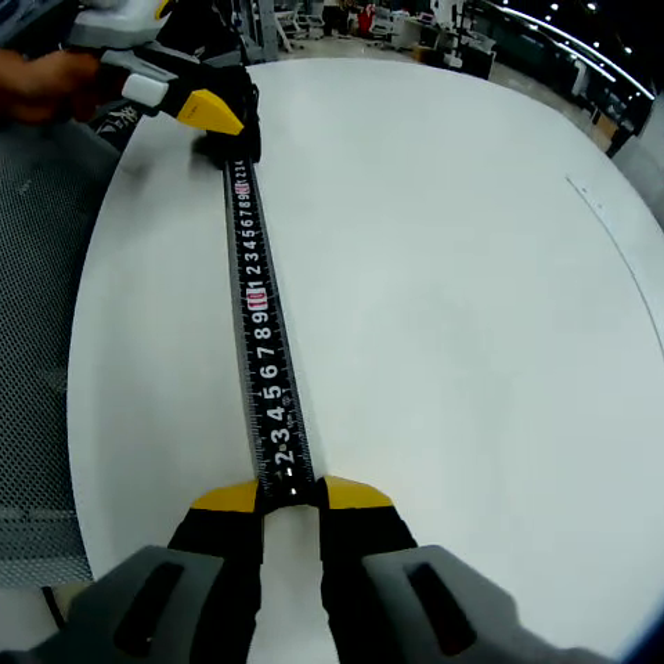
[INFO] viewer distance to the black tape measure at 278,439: 0.12 m.
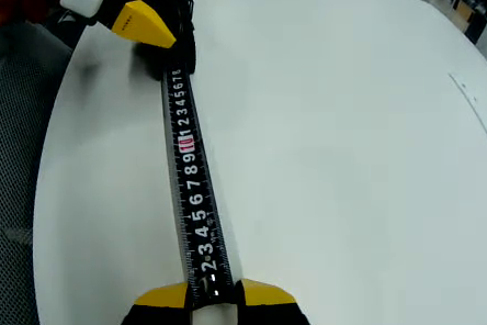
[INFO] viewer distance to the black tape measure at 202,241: 0.13 m.
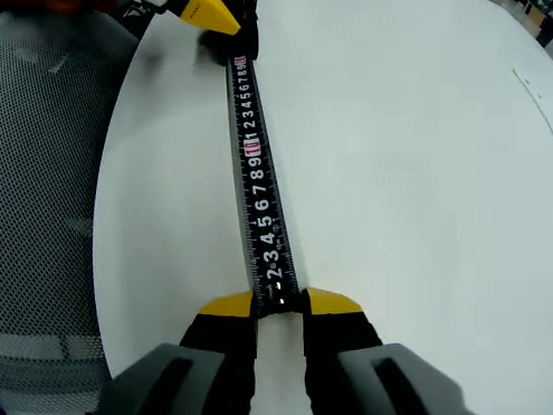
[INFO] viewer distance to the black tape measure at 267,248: 0.12 m.
